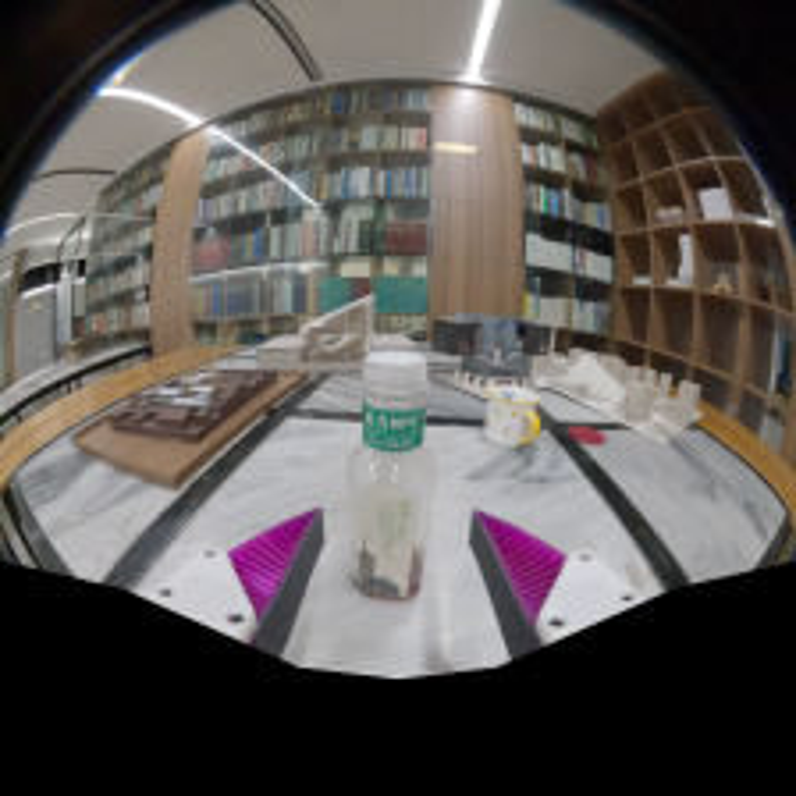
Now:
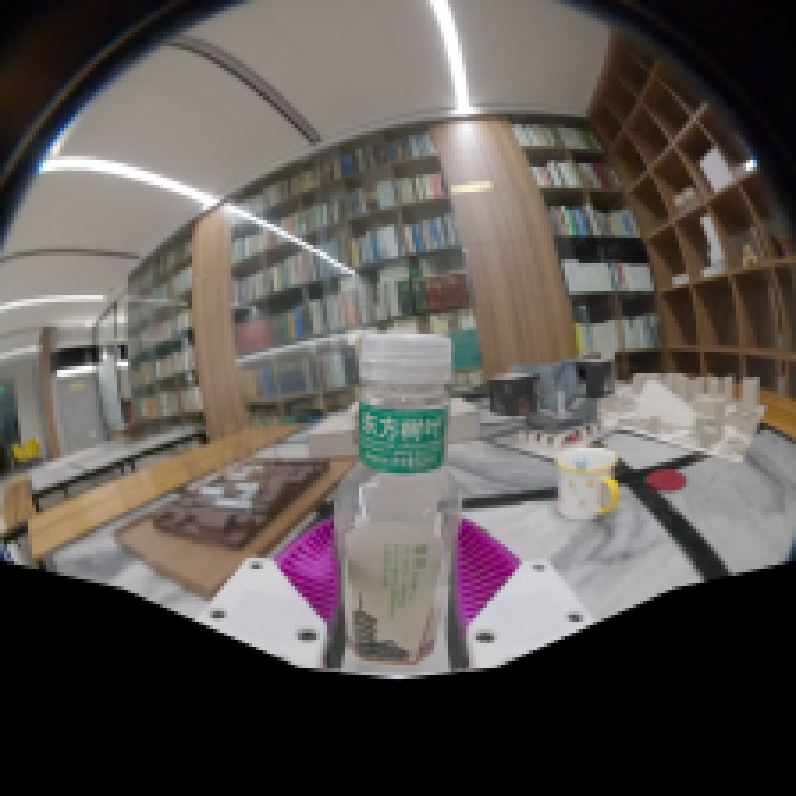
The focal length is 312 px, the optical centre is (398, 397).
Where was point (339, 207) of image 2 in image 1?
[320, 142]
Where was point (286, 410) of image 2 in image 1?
[230, 331]
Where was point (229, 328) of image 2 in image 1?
[187, 245]
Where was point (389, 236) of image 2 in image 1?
[362, 176]
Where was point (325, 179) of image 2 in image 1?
[313, 114]
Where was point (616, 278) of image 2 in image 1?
[576, 262]
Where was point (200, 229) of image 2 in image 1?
[180, 147]
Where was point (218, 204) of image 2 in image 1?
[203, 125]
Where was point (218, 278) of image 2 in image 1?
[186, 196]
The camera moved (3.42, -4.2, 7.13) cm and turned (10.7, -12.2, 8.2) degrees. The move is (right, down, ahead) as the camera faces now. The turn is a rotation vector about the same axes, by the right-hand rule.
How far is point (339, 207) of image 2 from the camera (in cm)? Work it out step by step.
In image 1: (320, 142)
Lens distortion: too large to triangulate
Depth ≈ 235.4 cm
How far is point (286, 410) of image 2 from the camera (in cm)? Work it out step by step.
In image 1: (230, 331)
Lens distortion: too large to triangulate
Depth ≈ 276.3 cm
